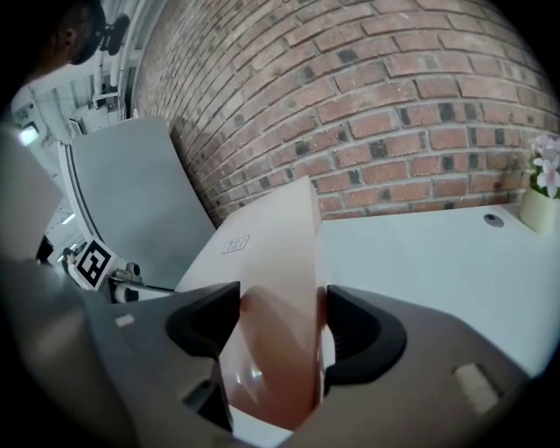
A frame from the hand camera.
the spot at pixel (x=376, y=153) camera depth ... 24.9 cm.
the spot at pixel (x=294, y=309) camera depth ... 7.4 cm.
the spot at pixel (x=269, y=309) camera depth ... 8.2 cm.
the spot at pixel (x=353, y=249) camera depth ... 27.8 cm.
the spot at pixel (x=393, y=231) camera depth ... 25.0 cm.
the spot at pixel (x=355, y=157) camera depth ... 27.8 cm.
